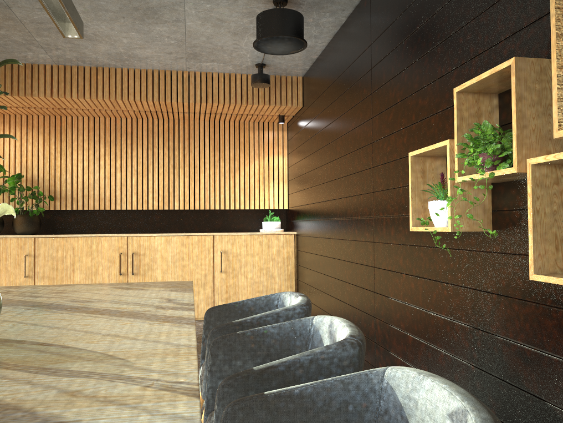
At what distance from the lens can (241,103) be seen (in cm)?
692

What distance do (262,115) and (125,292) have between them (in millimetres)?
4843

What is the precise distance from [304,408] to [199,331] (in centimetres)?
514

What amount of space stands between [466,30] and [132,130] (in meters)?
5.88

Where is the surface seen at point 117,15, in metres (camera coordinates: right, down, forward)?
(-1.65, -1.97, 4.94)

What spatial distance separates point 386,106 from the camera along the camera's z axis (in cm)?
405

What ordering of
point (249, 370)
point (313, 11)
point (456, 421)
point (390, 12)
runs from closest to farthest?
point (456, 421), point (249, 370), point (390, 12), point (313, 11)

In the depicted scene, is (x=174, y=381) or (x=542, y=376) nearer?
(x=174, y=381)

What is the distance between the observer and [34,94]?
636cm

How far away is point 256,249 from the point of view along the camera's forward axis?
24.2ft

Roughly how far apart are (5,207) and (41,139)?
19.7ft

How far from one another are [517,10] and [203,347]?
265 centimetres

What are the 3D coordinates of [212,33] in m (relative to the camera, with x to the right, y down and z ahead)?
(-0.76, -1.96, 5.43)

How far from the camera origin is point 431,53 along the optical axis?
3290 mm

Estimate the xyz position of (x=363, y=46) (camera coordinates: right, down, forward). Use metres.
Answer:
(0.76, -1.53, 4.59)

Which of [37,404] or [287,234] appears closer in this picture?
[37,404]

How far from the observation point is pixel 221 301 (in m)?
7.24

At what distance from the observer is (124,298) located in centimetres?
305

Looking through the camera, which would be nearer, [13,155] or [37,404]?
[37,404]

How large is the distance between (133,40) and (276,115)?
2635 mm

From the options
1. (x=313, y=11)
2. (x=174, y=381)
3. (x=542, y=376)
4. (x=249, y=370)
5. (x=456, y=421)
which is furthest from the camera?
(x=313, y=11)

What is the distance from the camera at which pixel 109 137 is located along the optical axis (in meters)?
7.62

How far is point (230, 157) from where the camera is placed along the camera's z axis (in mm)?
7948
